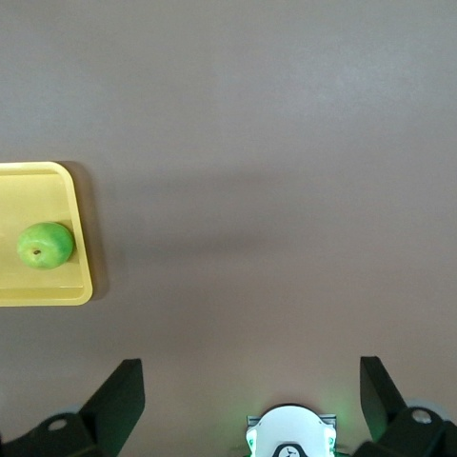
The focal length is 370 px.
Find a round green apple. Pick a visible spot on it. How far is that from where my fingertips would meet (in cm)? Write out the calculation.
Where the fingertips would meet: at (252, 364), depth ≈ 16.4 cm
Round green apple: at (44, 247), depth ≈ 60.4 cm
Forward = object depth - fingertip depth = 60.4 - 16.4 = 44.0 cm
Right of the fingertips ≈ -37.3 cm
Down from the fingertips ≈ -3.2 cm
Total distance = √(forward² + right² + down²) = √(44.0² + (-37.3)² + (-3.2)²) = 57.8 cm
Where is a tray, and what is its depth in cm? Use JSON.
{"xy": [12, 195], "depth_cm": 64.9}
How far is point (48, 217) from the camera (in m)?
0.658
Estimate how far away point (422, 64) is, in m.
0.567
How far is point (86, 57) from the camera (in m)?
0.584
